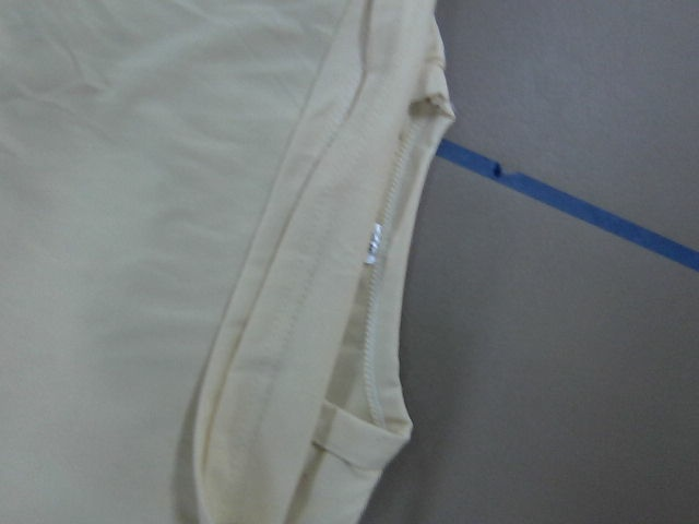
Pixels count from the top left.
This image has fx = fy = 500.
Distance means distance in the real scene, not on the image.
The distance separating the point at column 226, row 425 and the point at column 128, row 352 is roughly 5 centimetres.
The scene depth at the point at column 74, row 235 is 22 centimetres.
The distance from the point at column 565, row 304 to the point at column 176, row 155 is 20 centimetres.
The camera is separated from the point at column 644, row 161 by 27 centimetres.
